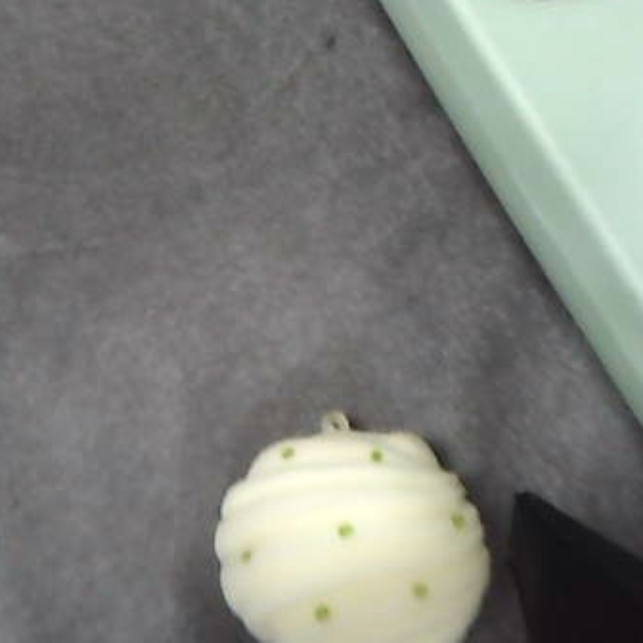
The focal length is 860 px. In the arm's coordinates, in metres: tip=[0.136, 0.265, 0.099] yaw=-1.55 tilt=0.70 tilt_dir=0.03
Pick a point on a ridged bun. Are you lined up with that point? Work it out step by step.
Ridged bun: pixel (354, 555)
Spot straight below the gripper: (254, 551)
Gap right in the image ≈ 0.020 m
Gap up in the image ≈ -0.001 m
Image right, in the arm's axes = (cos(yaw), sin(yaw)) = (cos(-1.55), sin(-1.55)) = (0.021, -1.000)
Image up, in the arm's axes = (-sin(yaw), cos(yaw)) = (1.000, 0.021)
Move = gap right · image right + gap up · image up = 0.020 · (0.021, -1.000) + (-0.001) · (1.000, 0.021) = (-0.001, -0.020) m
Goal = tip + move = (0.136, 0.265) + (-0.001, -0.020) = (0.135, 0.245) m
Distance to move = √((-0.001)² + (-0.020)²) = 0.02002 m
Lined up (within 0.02 m)? 0.02002 ≥ 0.02, so no
